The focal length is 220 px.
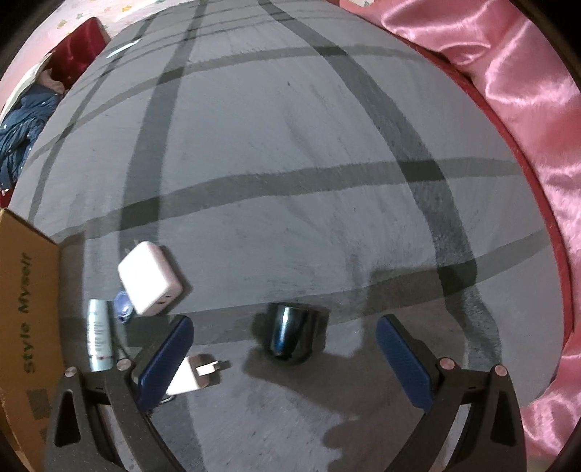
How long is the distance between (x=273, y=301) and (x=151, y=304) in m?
0.10

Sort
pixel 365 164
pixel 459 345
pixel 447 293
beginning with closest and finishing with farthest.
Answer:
pixel 459 345, pixel 447 293, pixel 365 164

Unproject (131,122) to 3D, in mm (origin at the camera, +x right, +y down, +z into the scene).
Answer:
(-235, -195, 234)

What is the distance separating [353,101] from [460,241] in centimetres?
21.0

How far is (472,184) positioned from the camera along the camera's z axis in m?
0.19

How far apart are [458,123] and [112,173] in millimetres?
483

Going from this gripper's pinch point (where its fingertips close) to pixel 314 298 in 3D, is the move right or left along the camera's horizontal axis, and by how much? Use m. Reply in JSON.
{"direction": "right", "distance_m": 0.020}

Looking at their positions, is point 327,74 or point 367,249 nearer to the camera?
point 367,249

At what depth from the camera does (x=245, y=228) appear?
7.17 inches

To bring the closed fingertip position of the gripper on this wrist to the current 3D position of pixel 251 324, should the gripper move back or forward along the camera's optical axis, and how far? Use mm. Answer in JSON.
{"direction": "forward", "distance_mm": 32}

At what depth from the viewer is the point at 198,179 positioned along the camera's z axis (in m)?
0.20

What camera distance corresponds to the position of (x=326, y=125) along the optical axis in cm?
21.6

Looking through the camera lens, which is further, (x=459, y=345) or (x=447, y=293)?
(x=447, y=293)

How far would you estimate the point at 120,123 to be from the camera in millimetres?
236

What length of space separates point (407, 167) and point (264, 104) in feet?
0.60

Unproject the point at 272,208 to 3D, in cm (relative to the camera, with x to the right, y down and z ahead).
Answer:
(-1.2, -3.7, 18.7)

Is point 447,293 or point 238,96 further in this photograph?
point 238,96

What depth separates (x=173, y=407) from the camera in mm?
139

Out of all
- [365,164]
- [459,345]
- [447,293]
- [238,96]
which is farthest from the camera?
[238,96]

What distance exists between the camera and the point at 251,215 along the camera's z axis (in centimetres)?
18.5

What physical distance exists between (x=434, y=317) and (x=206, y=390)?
197 mm

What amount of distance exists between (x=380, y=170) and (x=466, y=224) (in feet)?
0.36

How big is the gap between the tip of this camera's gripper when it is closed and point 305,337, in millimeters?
25

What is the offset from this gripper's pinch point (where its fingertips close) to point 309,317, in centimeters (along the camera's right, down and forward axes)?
(1.4, 0.6, 1.2)

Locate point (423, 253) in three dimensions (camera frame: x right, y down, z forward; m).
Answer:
(0.121, 0.001, 0.172)

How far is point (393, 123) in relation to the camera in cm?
21.6

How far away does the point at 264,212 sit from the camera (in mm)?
186
